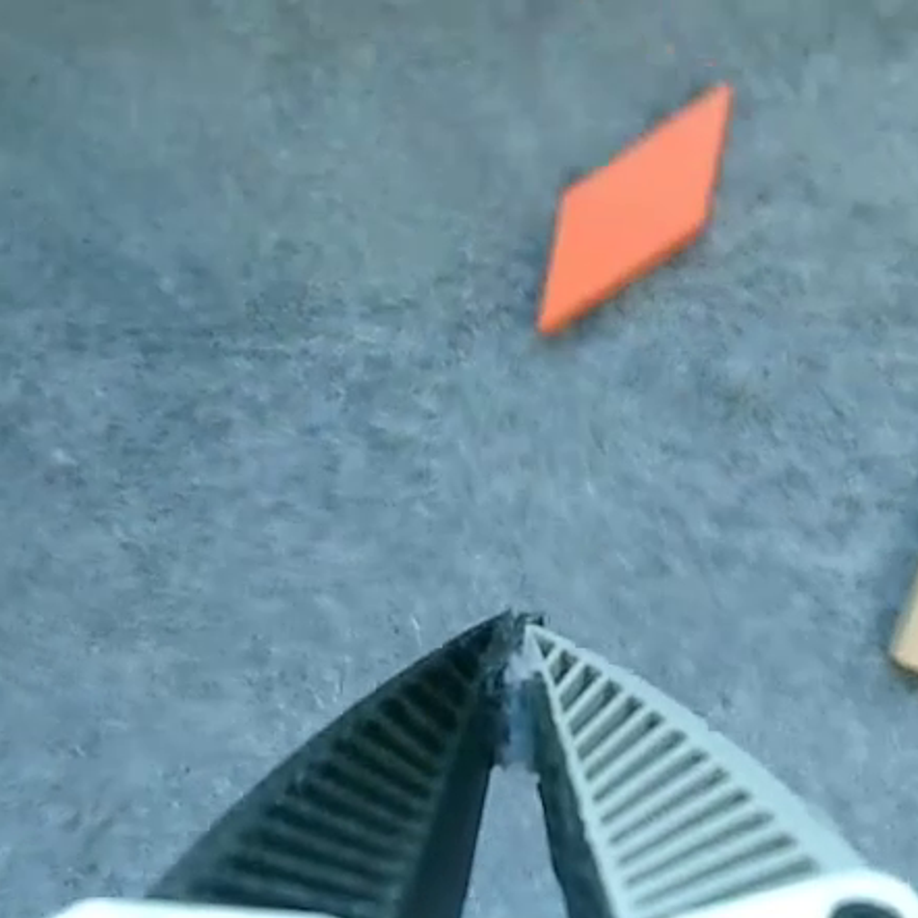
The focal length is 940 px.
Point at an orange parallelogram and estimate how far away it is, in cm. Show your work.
Position in the image: (638, 204)
Edges: (605, 167), (667, 256)
Span in the image = sqrt((667 - 605)^2 + (256 - 167)^2) = 108 px
Actual span ≈ 2.7 cm
Depth = focal length * actual span / span in the image = 940 * 2.7 / 108 = 23.5 cm
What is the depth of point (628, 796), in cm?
9.6
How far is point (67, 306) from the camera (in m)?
0.26
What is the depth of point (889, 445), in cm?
23.2
